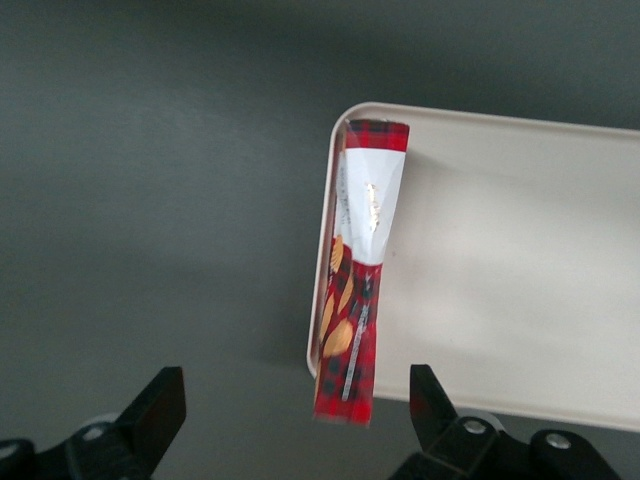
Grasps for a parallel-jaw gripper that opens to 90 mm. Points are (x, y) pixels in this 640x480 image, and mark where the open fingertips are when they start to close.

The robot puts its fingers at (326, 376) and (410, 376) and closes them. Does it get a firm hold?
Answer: No

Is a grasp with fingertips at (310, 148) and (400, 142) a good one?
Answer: No

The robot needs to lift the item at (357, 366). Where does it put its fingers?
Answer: [[314, 264], [407, 274]]

